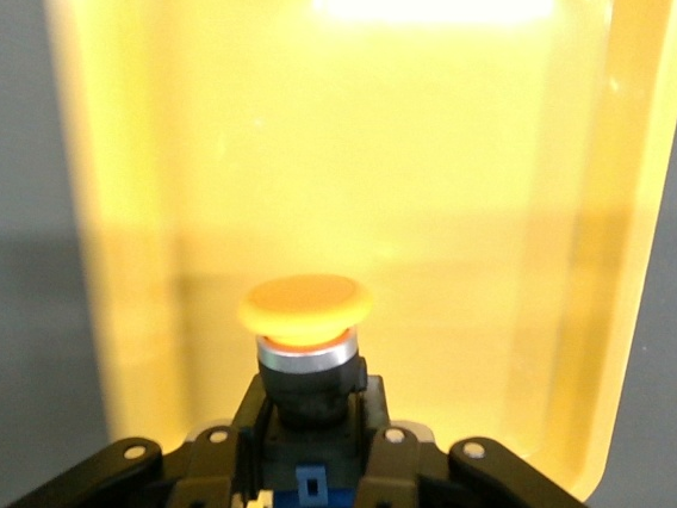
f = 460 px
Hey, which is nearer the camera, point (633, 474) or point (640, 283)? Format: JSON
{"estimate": "point (640, 283)"}

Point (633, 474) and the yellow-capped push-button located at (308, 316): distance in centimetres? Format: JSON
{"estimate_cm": 32.7}

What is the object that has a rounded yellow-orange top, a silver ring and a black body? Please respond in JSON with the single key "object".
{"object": "push-button"}

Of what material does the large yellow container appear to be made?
Smooth, glossy plastic

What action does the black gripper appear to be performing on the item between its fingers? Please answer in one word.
Grasping

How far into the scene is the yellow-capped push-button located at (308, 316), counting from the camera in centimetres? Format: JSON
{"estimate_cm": 12.5}

